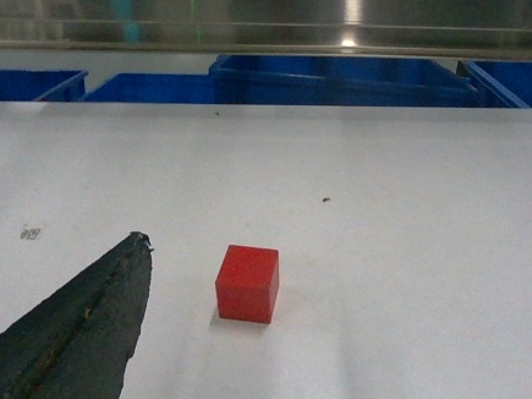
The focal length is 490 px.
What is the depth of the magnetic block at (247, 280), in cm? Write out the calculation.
Actual span ~ 4.9 cm
Opposite edges: (242, 321), (252, 246)
Span in the image = sqrt((252 - 242)**2 + (321 - 246)**2) = 76 px
Depth = focal length * actual span / span in the image = 490 * 4.9 / 76 = 31.6 cm
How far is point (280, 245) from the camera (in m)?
0.389
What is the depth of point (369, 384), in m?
0.290
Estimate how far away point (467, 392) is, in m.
0.288
